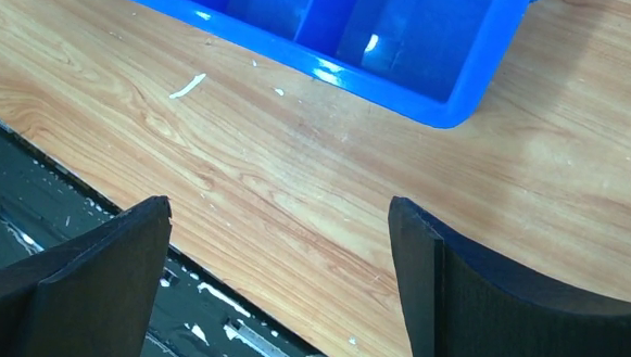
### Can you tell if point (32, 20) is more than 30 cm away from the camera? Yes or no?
yes

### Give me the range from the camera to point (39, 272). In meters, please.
That's 0.084 m.

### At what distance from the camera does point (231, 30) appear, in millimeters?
209 mm from the camera.

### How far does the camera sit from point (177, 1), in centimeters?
21.7 cm, roughly.

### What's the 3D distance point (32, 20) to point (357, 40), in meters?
roughly 0.284 m

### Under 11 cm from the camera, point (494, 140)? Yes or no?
no

